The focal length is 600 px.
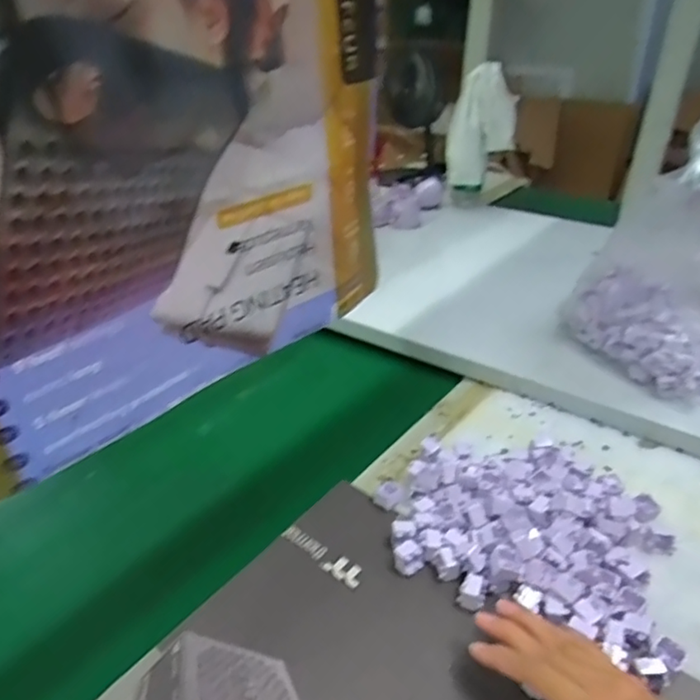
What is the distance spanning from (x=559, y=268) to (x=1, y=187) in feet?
3.299

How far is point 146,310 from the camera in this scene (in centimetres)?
30.7

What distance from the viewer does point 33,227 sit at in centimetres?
25.0

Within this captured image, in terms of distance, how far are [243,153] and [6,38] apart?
0.124m

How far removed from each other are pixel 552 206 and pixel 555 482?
1.148 meters

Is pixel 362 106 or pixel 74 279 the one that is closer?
pixel 74 279

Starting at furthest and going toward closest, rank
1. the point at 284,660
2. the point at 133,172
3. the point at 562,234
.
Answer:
the point at 562,234 > the point at 284,660 > the point at 133,172

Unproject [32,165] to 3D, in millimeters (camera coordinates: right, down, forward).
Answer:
(-128, -74, 243)

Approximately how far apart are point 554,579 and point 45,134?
448 millimetres

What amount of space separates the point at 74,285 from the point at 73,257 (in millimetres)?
12

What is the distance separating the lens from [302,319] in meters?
0.395

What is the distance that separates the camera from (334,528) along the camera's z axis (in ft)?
1.782

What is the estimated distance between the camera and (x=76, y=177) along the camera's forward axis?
0.259 metres

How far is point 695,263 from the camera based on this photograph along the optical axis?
707 mm

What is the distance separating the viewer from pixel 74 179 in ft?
0.846

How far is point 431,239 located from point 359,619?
0.832m

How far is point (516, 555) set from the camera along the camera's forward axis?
48.5cm

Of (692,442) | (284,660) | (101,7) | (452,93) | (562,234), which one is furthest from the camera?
(452,93)

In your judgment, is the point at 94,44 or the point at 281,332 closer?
the point at 94,44

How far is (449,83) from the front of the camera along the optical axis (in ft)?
4.365

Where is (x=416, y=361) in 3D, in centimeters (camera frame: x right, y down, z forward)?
(8.8, 1.5, 79.7)

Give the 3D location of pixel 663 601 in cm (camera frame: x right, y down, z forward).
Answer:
(24.3, 19.5, 46.8)

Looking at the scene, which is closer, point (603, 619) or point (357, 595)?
point (603, 619)
